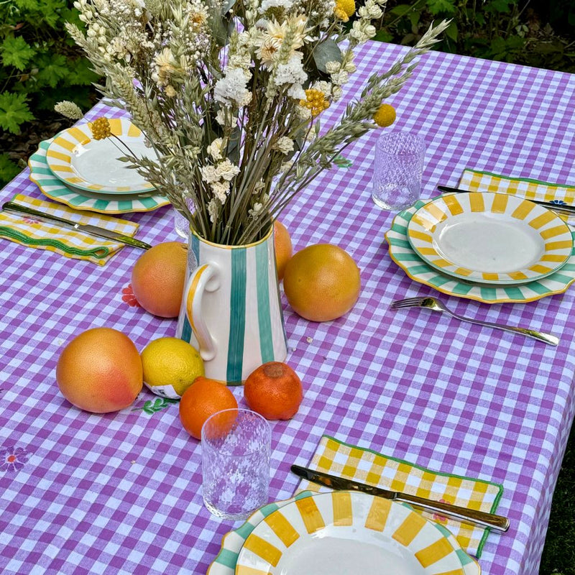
How long is the silver fork physically? (in m)
0.22
How much length does the gingham napkin at pixel (410, 484) have? (in m)
0.21
Could you figure out which of the silver fork and the gingham napkin at pixel (410, 484) is farther away?
silver fork
Before I pick it up, is the ceramic pitcher wider than 0.08 m? True or false?
True.
Between the silver knife at pixel (405, 497) and the scalloped edge plate at pixel (77, 196), how far is it? (in m)
0.69
Check which of the stacked plate at pixel (95, 169) and the ceramic pitcher is farther from the camera.
stacked plate
